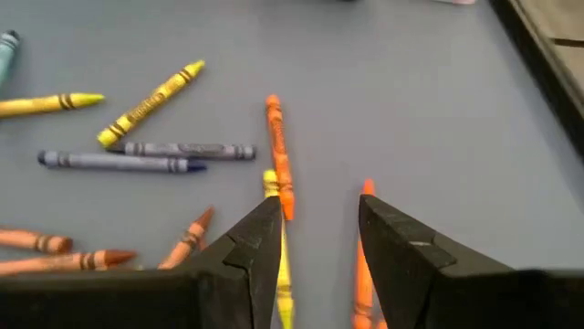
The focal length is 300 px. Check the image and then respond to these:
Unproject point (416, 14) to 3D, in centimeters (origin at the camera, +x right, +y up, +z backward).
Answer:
(13.2, 15.6, -31.0)

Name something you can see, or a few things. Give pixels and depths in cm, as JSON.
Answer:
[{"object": "yellow crayon", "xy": [285, 280], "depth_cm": 16.2}, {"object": "orange crayon", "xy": [279, 157], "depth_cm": 19.5}]

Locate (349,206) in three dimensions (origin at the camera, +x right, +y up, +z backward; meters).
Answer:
(0.038, -0.029, -0.195)

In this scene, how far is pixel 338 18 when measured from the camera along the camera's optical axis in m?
0.28

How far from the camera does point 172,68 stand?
8.65 inches

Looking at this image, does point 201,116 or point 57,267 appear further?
point 201,116

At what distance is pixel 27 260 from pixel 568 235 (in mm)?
340

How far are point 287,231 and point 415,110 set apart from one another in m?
0.15

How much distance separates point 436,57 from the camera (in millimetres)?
284

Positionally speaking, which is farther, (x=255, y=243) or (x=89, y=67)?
(x=89, y=67)

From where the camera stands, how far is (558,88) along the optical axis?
0.28m

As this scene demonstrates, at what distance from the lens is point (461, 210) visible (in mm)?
209

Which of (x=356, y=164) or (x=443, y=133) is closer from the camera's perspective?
(x=356, y=164)

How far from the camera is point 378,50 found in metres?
0.27

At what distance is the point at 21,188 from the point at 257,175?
5.17 inches

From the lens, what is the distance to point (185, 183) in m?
0.18

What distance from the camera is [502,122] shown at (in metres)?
0.26

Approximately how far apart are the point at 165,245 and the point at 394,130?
0.590 feet
